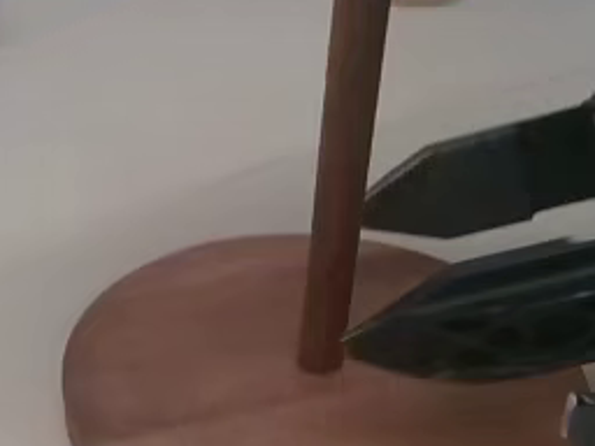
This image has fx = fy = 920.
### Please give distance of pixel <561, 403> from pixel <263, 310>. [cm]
8.8 cm.

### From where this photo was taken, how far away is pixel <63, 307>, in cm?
29.2 cm.

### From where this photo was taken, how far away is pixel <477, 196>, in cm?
27.8 cm.

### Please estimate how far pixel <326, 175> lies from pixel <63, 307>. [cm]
11.4 cm.

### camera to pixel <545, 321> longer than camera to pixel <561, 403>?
No.

